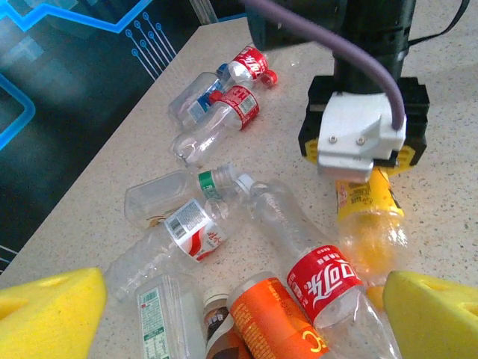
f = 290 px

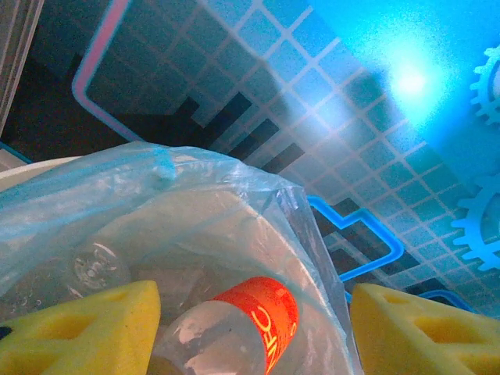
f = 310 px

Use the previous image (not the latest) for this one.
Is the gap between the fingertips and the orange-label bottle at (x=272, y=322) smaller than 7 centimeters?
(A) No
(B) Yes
A
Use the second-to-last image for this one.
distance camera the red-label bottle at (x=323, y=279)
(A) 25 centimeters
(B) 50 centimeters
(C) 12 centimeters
A
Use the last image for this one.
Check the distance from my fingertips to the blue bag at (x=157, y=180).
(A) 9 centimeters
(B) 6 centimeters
A
